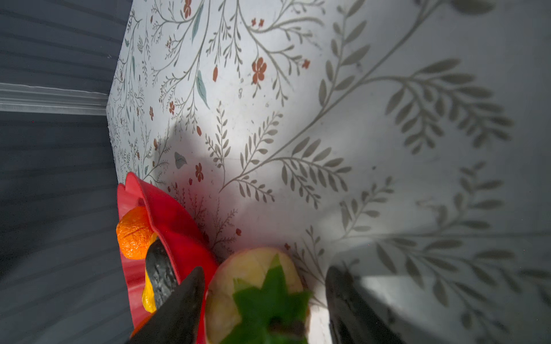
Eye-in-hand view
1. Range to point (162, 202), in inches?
Estimated at 6.0 in.
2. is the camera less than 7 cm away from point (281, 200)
Nope.
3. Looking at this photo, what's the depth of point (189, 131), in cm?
It's about 18.8 cm away.
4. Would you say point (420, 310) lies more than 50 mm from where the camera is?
Yep.
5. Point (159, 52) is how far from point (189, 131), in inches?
Looks like 4.1 in.
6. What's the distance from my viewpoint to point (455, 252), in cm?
Point (455, 252) sits about 6.2 cm away.
